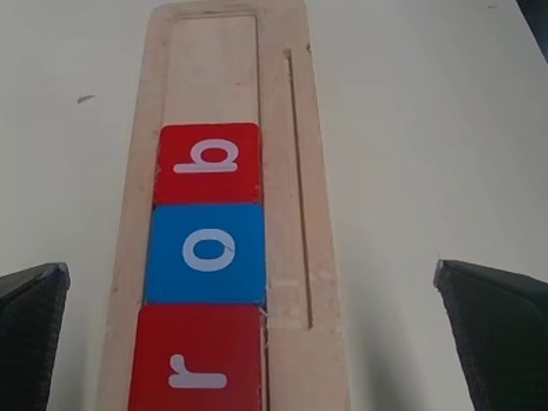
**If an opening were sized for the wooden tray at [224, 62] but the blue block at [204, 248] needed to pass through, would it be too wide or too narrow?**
too wide

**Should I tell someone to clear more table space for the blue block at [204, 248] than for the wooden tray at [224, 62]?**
no

